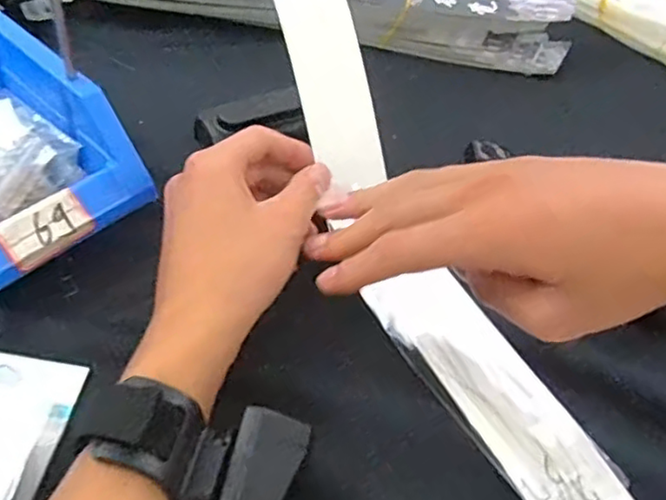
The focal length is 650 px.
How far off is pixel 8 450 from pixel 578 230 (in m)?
0.26

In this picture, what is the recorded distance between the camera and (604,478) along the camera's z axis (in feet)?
1.03

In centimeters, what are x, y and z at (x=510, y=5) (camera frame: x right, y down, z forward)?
(14.5, -20.1, 52.6)

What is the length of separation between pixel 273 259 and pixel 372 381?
0.478ft

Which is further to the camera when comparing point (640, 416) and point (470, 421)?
point (640, 416)

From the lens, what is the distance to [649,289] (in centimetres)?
25.7

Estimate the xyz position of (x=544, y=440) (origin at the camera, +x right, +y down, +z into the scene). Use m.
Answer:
(0.102, 0.091, 0.323)

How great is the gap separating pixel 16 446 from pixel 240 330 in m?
0.11

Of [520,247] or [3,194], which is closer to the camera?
[520,247]

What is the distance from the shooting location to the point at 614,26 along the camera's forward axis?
57.5 cm

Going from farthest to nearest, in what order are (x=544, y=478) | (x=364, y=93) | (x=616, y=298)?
(x=364, y=93) > (x=544, y=478) > (x=616, y=298)

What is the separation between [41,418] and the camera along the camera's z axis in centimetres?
30.5

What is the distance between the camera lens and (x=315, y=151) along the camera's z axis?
0.38 metres

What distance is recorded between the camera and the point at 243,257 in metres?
0.31

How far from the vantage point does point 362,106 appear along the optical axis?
38.9cm

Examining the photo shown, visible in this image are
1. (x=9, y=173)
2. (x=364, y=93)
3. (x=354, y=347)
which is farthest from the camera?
(x=354, y=347)

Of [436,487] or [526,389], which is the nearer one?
[526,389]

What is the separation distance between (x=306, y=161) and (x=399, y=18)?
0.21 m

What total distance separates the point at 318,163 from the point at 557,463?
7.84 inches

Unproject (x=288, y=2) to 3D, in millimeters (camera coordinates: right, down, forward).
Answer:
(-25, -141, 360)

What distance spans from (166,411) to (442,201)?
5.60 inches

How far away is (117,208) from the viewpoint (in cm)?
36.2

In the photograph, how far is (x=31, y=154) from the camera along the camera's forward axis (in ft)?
1.16
